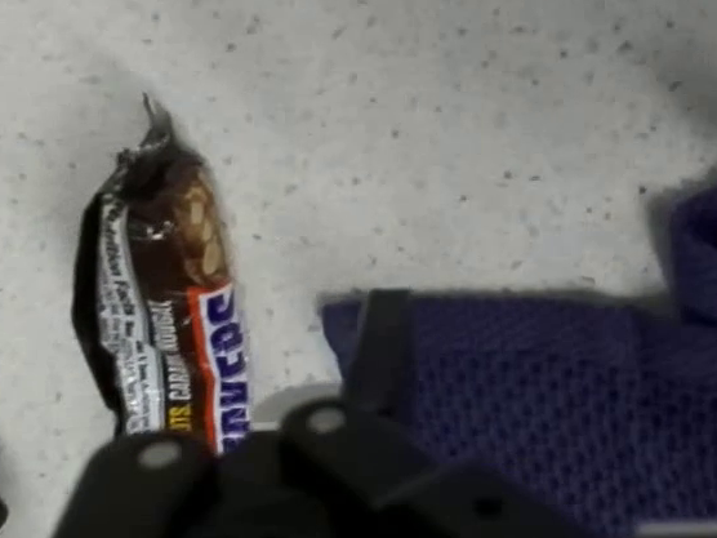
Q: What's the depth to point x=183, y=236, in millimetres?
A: 221 millimetres
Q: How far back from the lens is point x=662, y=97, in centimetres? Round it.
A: 20 centimetres
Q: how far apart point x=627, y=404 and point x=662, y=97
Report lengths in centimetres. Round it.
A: 7 centimetres
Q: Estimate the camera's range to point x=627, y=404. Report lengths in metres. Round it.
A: 0.22 metres
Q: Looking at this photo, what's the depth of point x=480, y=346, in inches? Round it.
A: 9 inches
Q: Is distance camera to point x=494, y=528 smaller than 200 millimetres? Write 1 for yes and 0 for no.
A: 1
